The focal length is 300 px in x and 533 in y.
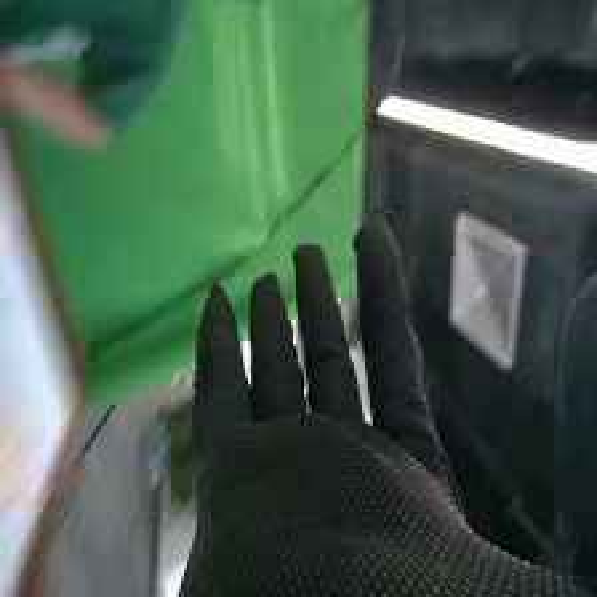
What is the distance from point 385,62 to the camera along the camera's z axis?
7.823 feet

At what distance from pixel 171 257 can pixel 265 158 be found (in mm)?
478

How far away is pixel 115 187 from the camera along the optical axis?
1.172 m

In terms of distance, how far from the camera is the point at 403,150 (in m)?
2.231

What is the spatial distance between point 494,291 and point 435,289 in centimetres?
49.4

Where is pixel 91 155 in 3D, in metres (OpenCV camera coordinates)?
(-0.786, -0.296, 1.119)

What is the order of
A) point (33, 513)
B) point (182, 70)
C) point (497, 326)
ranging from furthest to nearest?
point (497, 326), point (182, 70), point (33, 513)

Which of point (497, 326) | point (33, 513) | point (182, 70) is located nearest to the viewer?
point (33, 513)

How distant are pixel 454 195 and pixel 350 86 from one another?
95.0 cm

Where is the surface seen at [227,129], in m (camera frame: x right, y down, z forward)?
(-0.308, -0.392, 1.255)

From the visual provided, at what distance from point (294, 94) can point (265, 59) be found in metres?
0.149

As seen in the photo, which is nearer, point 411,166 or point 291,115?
point 291,115

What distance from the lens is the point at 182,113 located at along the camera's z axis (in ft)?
3.879

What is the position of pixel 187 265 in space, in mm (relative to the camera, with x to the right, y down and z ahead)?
(-512, -79, 1355)

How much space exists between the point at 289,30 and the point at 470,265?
4.402ft

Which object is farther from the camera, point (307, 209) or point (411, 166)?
point (411, 166)

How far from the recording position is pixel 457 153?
1.876 metres

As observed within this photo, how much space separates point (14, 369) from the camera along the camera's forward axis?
0.292 m

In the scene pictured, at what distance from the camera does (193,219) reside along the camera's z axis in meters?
1.307

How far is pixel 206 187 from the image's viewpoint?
50.68 inches

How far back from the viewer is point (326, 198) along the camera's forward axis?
1464 mm

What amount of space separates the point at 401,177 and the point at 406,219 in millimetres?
187
